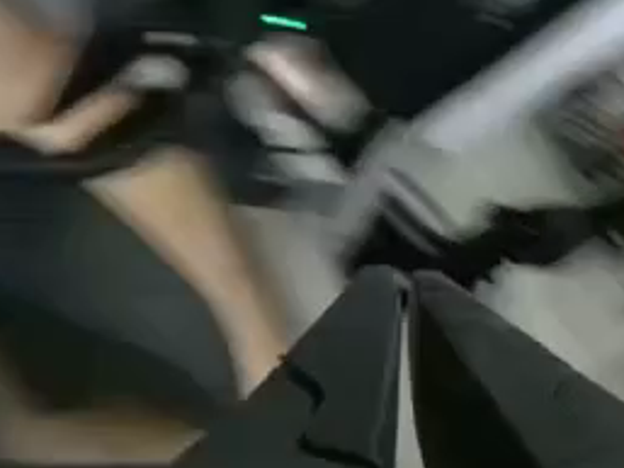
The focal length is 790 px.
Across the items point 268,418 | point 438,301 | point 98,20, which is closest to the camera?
point 268,418

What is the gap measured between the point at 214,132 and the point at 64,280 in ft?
0.434

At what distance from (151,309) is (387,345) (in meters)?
0.409

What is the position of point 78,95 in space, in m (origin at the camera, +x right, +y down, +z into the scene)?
(-0.118, -0.071, 0.398)

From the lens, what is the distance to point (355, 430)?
0.064 metres

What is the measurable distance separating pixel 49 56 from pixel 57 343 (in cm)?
23.8

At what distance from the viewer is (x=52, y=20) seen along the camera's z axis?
565mm

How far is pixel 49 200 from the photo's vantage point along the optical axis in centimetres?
45.4

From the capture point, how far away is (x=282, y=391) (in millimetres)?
72

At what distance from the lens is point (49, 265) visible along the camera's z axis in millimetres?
424

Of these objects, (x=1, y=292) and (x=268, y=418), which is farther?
(x=1, y=292)

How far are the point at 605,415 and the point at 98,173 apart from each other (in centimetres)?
35.3

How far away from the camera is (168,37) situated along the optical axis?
1.093ft

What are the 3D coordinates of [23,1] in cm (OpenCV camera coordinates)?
(-20.6, -16.7, 55.4)

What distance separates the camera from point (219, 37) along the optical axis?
0.343 meters

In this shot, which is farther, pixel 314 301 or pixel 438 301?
pixel 314 301

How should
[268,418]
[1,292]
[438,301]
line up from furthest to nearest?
[1,292] → [438,301] → [268,418]

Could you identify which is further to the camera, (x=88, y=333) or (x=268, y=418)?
(x=88, y=333)

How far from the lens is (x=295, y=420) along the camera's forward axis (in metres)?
0.066

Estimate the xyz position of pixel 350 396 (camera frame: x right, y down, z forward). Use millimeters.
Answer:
(3, 14, 70)

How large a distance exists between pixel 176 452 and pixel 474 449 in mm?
384

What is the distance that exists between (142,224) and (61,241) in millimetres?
84

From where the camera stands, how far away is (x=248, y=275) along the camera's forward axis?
1.958 ft
